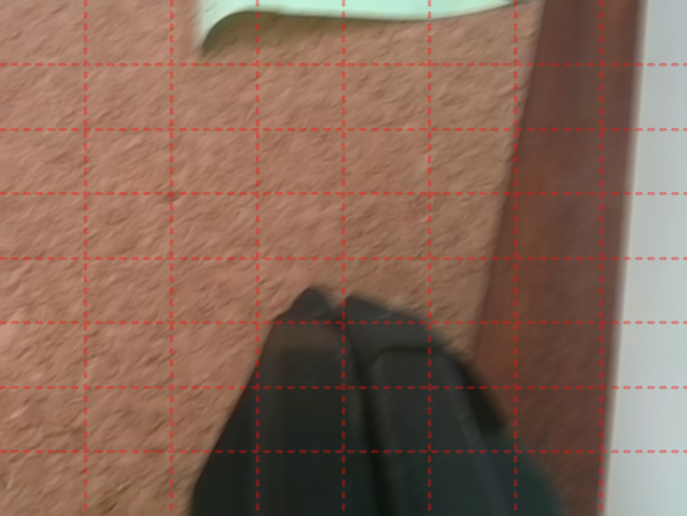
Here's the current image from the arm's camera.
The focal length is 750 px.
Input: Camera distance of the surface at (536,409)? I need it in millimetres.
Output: 95 millimeters
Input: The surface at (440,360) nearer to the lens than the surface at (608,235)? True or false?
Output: True
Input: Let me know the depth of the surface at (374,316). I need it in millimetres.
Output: 96 millimeters
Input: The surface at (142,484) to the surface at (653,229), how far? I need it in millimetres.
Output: 91 millimeters
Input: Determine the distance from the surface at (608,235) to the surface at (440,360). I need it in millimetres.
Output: 41 millimeters
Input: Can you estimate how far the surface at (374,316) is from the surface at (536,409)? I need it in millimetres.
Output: 23 millimeters
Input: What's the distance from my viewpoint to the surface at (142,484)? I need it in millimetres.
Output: 95 millimeters
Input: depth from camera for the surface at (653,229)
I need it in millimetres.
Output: 128 millimeters
